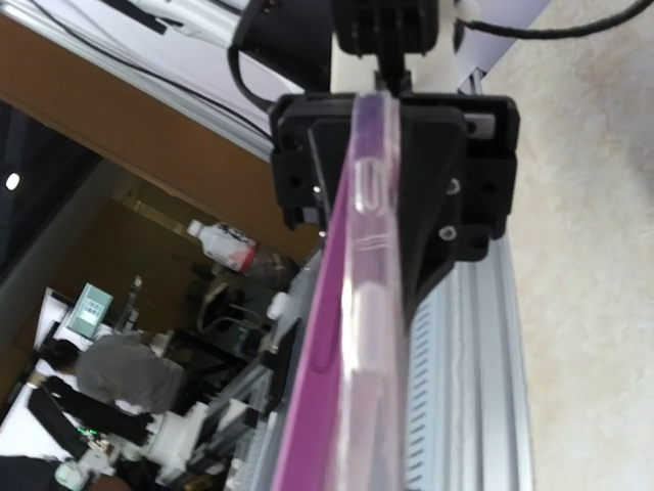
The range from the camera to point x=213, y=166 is 1.64 metres.
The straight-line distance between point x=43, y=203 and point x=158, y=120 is 3.64 metres.
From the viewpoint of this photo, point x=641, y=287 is 0.27 metres away.
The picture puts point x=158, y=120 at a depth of 1.63 metres.
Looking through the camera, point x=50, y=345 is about 2.38 metres away.
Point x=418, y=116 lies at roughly 0.18 metres from the camera.
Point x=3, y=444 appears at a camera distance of 2.57 metres.
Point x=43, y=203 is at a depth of 4.59 metres.
